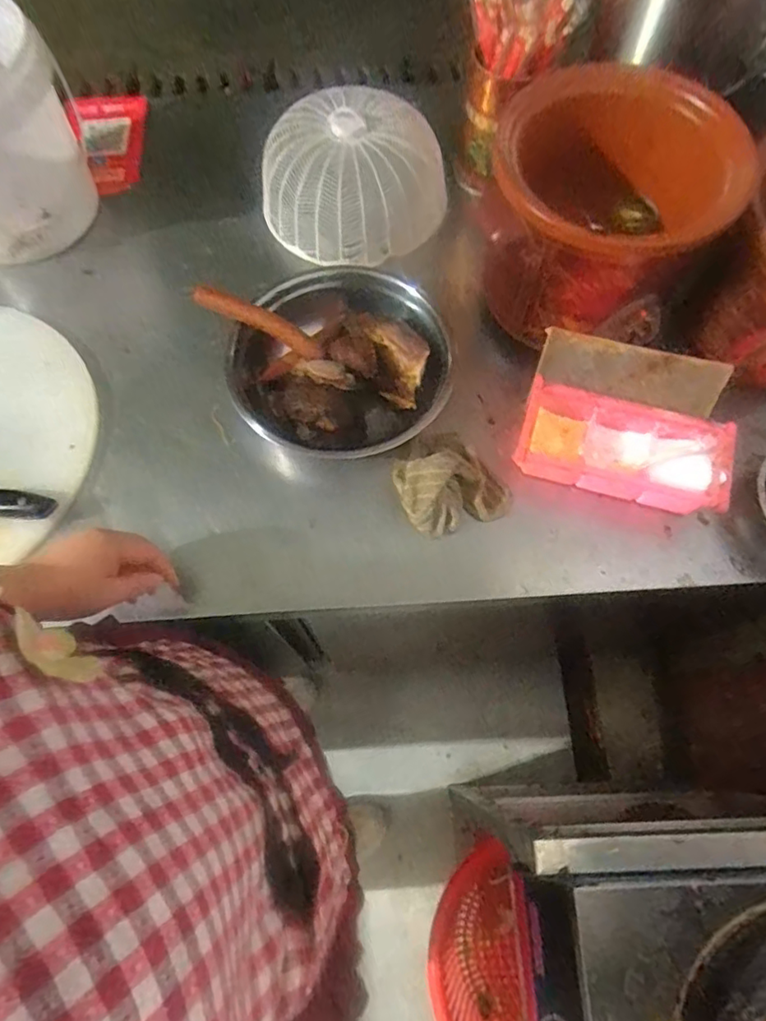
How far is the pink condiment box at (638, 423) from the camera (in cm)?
64.0
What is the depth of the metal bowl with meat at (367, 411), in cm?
67.6
